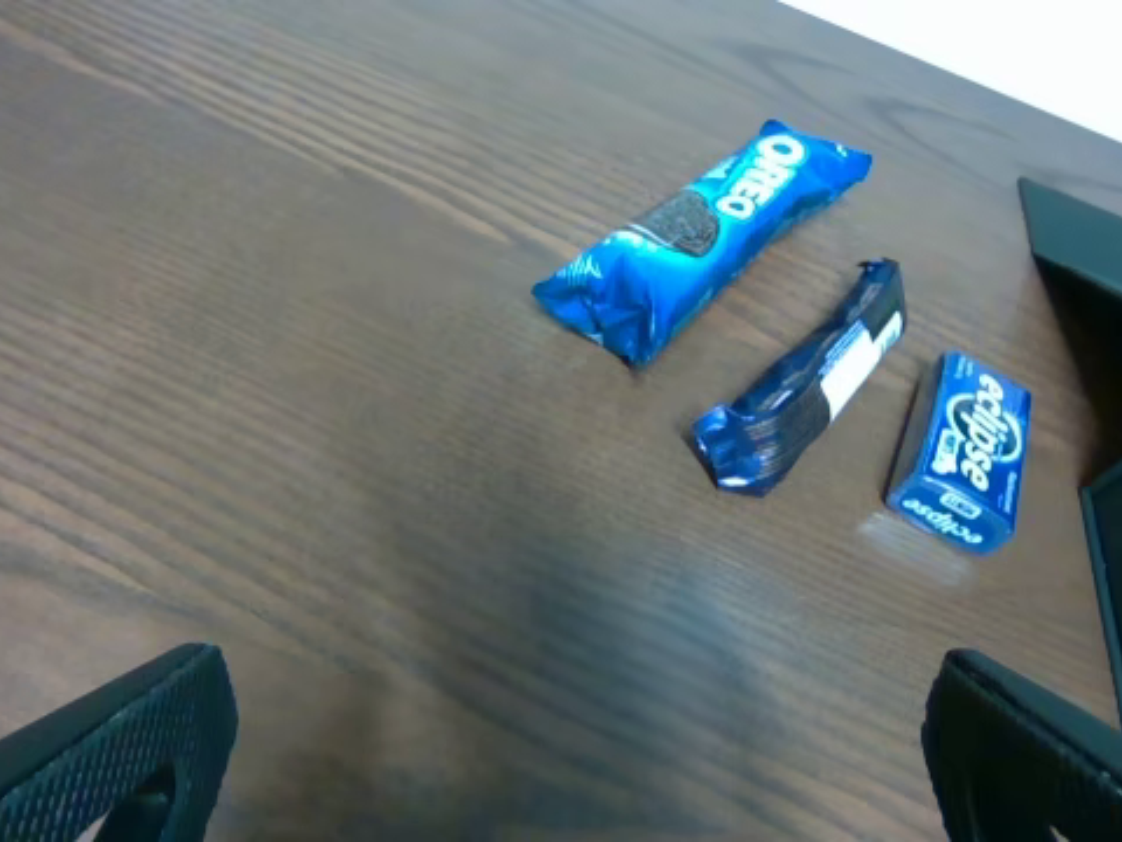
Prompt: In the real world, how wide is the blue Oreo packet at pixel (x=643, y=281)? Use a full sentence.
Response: The real width of the blue Oreo packet at pixel (x=643, y=281) is roughly 3.9 cm.

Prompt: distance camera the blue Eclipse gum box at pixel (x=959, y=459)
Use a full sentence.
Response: In camera coordinates, the blue Eclipse gum box at pixel (x=959, y=459) has a depth of 26.8 cm.

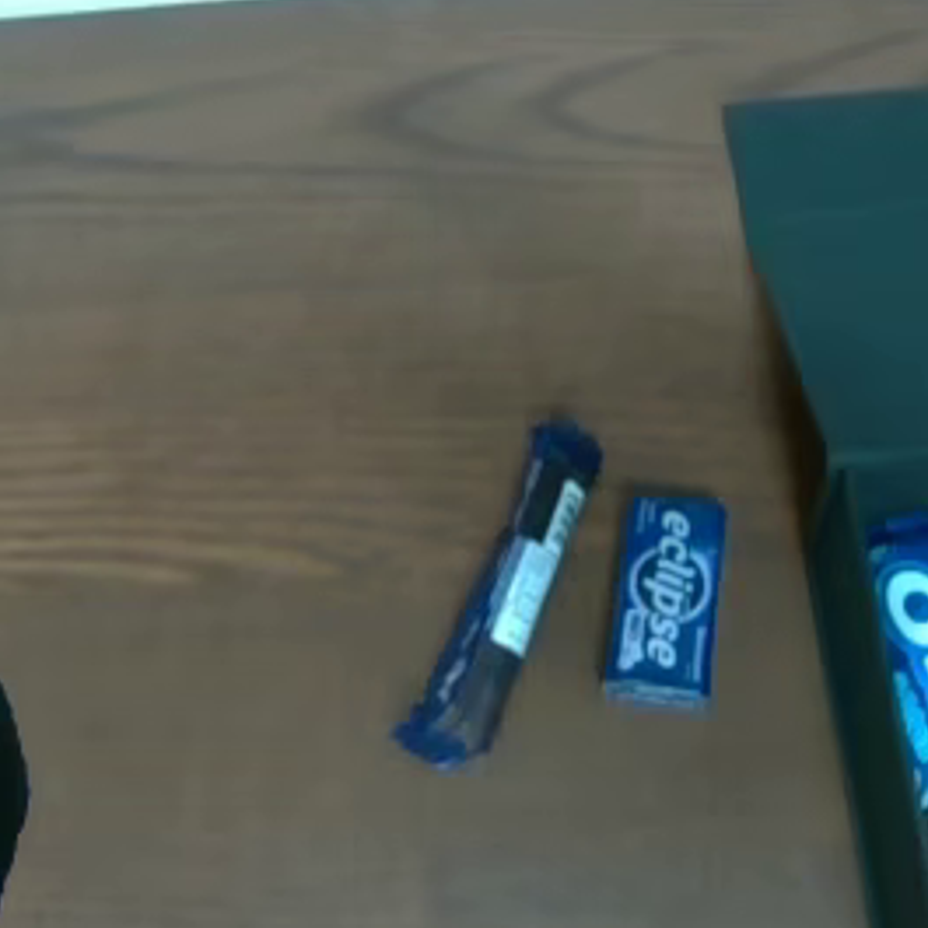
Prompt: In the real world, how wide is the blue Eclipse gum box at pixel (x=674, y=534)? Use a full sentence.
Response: The real width of the blue Eclipse gum box at pixel (x=674, y=534) is roughly 3.7 cm.

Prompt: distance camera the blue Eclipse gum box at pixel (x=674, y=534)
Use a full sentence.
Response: In camera coordinates, the blue Eclipse gum box at pixel (x=674, y=534) has a depth of 44.6 cm.

